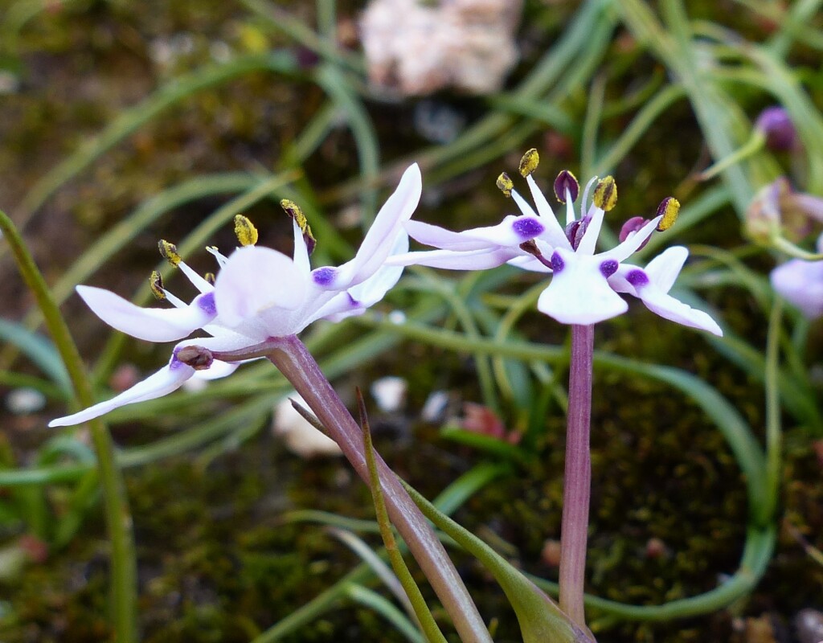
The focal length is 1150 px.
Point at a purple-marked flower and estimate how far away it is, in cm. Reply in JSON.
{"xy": [252, 296], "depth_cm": 5.6}
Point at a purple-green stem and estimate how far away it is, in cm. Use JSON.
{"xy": [577, 476], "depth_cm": 6.1}
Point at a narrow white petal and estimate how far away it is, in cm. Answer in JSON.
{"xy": [134, 393], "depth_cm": 5.8}
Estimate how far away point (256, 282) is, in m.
0.055
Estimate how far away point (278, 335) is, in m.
0.060
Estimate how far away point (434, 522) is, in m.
0.060
